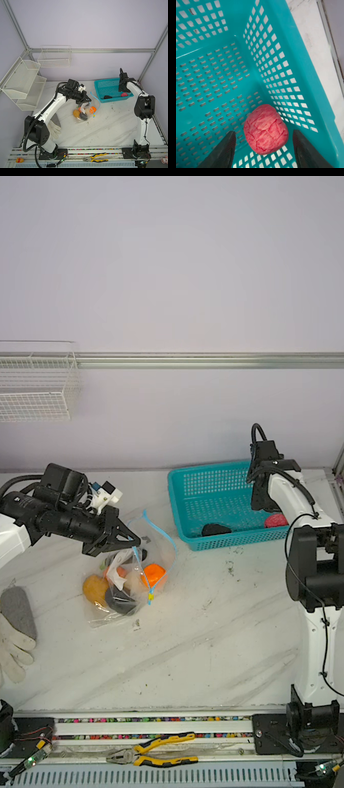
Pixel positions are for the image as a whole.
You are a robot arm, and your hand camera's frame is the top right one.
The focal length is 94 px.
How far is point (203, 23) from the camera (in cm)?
13.1
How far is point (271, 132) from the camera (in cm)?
13.0
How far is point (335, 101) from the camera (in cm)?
23.4
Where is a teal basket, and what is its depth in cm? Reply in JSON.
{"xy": [290, 43], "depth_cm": 9.6}
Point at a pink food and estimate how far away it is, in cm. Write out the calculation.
Position in the image: (266, 136)
Edge pixels: (247, 142), (281, 119)
Size in the image = √((281 - 247)² + (142 - 119)²) = 41 px
True size ≈ 5.7 cm
Distance from the camera = focal length × true size / size in the image = 94 × 5.7 / 41 = 13.1 cm
